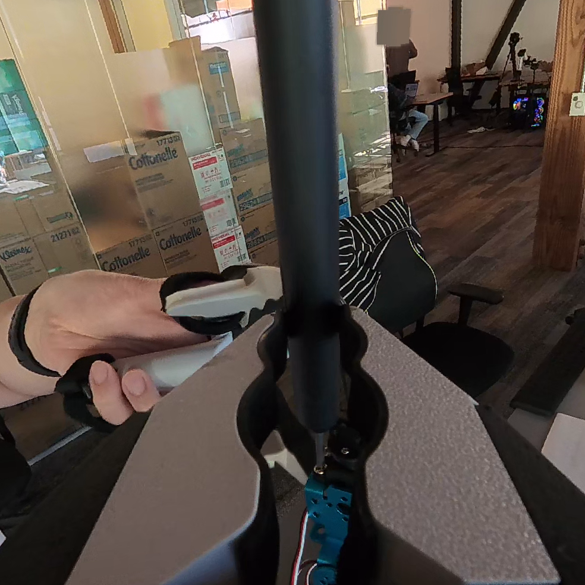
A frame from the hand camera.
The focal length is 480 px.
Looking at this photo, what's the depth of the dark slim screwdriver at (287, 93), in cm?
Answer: 10.5 cm
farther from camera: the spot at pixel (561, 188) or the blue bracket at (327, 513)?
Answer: The spot at pixel (561, 188)
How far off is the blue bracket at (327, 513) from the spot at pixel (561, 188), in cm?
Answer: 356.0 cm
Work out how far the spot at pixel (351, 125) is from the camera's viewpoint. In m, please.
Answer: 3.767 m
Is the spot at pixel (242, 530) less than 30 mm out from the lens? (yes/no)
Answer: No
